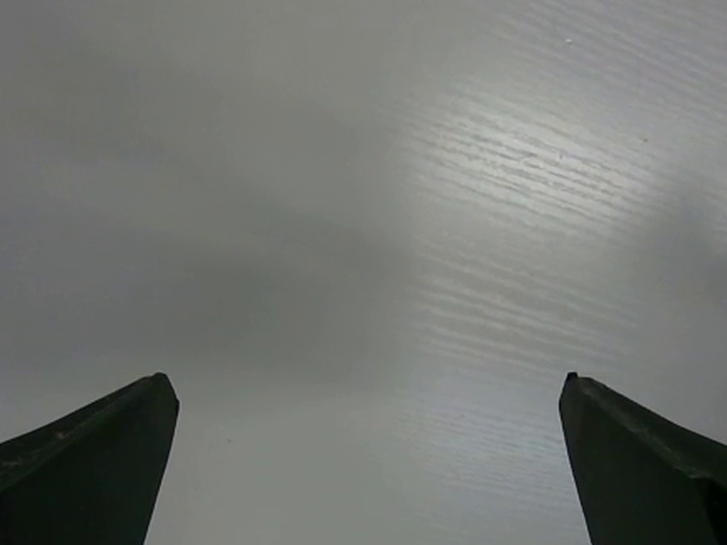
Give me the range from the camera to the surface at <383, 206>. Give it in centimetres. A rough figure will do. Around 23 centimetres.
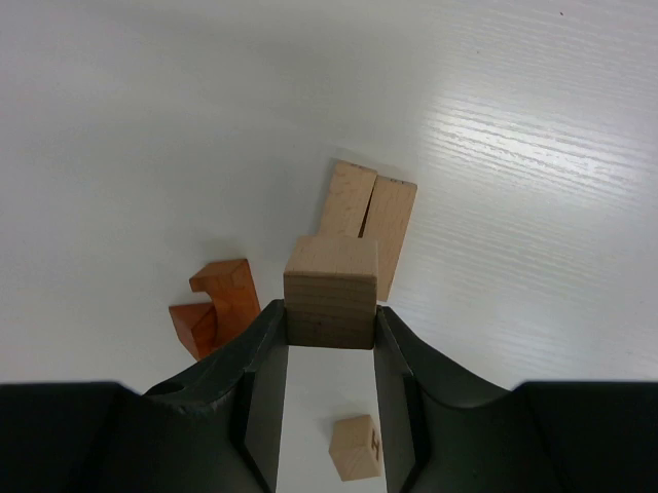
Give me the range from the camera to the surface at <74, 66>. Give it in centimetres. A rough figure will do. Around 25 centimetres.
